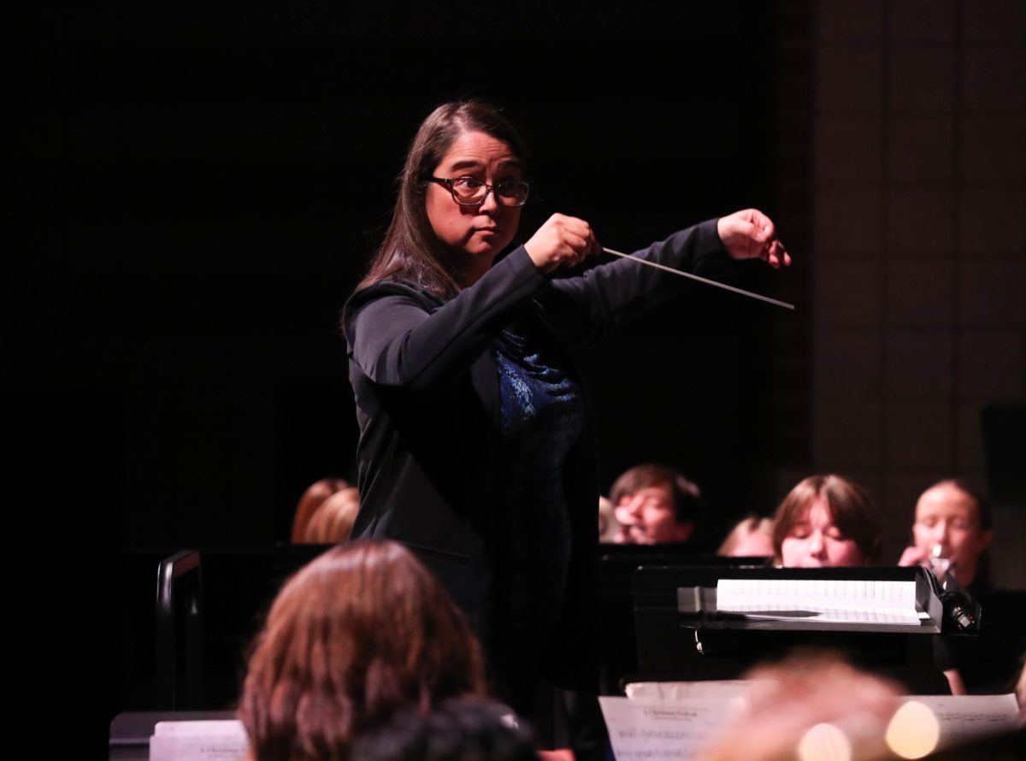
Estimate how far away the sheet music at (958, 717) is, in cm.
965.0
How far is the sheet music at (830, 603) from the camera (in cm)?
987.5
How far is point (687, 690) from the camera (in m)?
9.730
